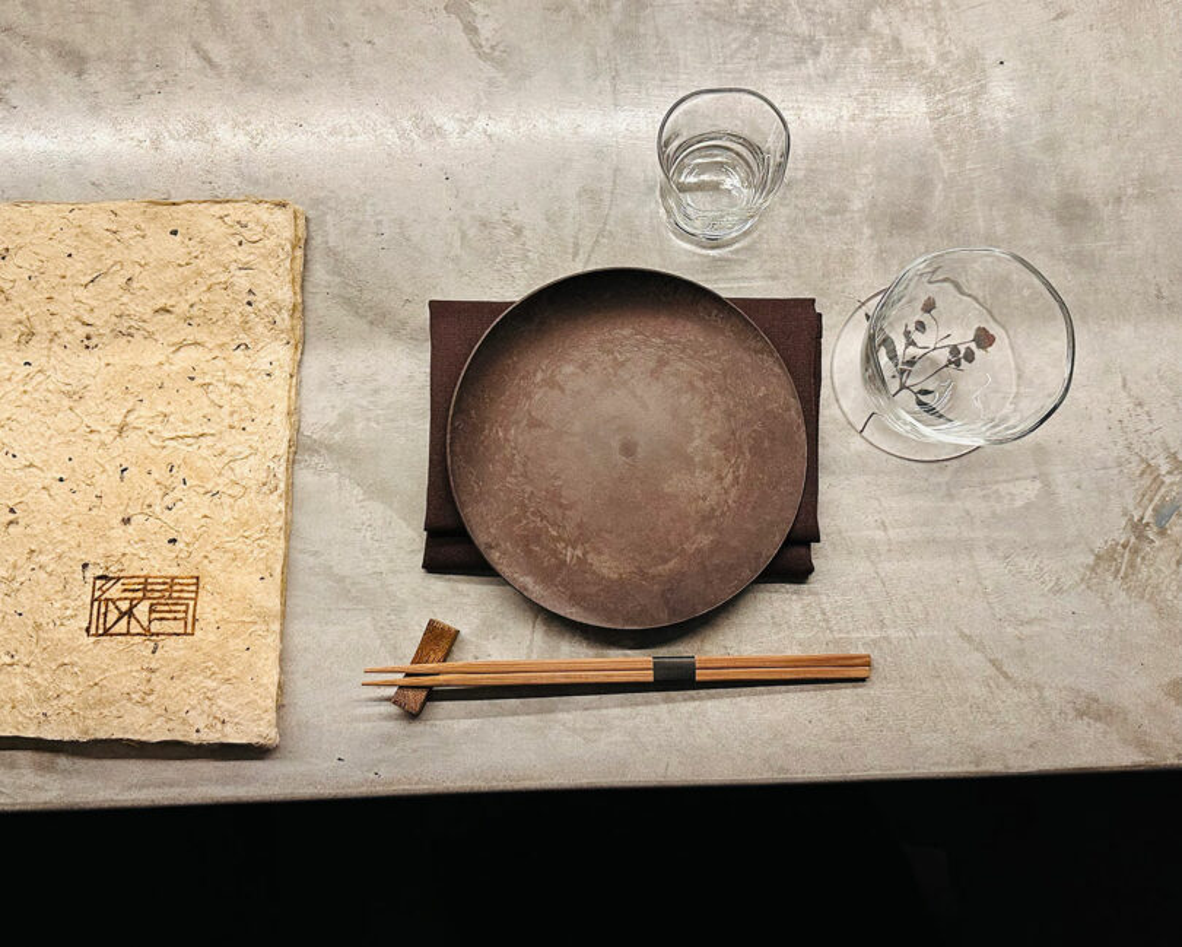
From one end to the other, the wooden chopstick located at column 628, row 663 is roughly 229 millimeters.
Measured end to end, the pair of chopsticks is approximately 227 millimeters.
The camera sees the brown cloth napkin at a depth of 486 millimeters.
The clear drinking glass located at column 956, row 356 has a width of 91 millimeters.
Width-wise, the round brown plate comes in at 164 millimeters.
Edge to edge, the brown cloth napkin spans 179 millimeters.
